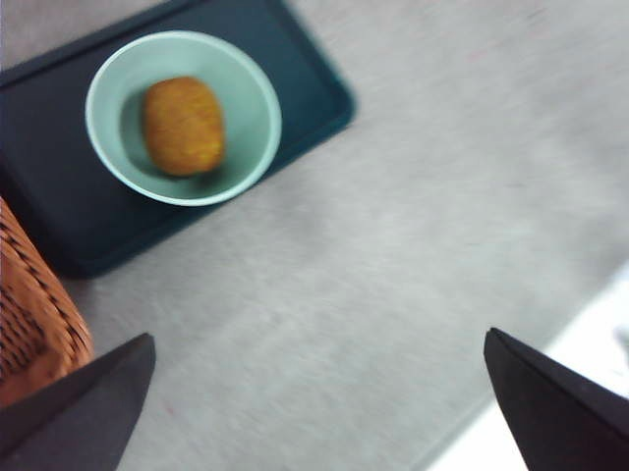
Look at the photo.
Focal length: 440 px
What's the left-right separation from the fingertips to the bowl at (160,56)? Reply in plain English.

Looks like 11.5 cm to the left.

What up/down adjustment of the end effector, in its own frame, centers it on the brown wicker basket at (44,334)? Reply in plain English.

Go 8.7 cm down.

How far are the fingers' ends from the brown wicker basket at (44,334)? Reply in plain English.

Looks like 24.1 cm.

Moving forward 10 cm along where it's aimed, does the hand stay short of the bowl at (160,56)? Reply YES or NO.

YES

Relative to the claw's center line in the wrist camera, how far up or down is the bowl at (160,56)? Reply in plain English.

Around 7.9 cm up, I think.

